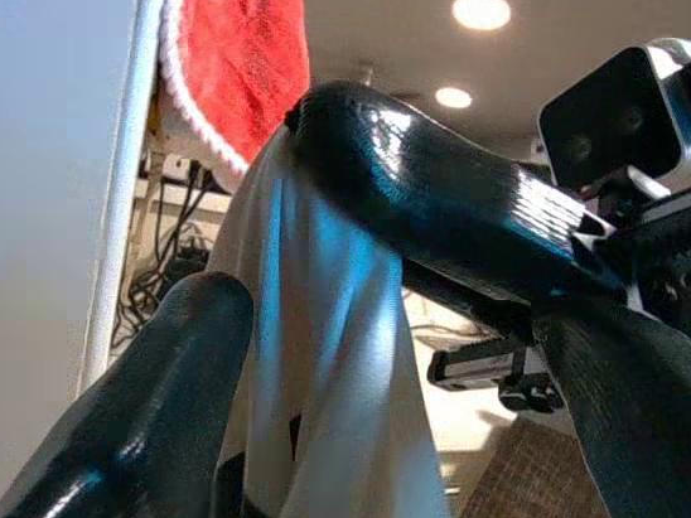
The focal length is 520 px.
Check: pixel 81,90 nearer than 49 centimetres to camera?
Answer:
Yes
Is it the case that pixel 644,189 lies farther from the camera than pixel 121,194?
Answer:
No
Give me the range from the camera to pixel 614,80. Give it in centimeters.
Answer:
15.1 centimetres
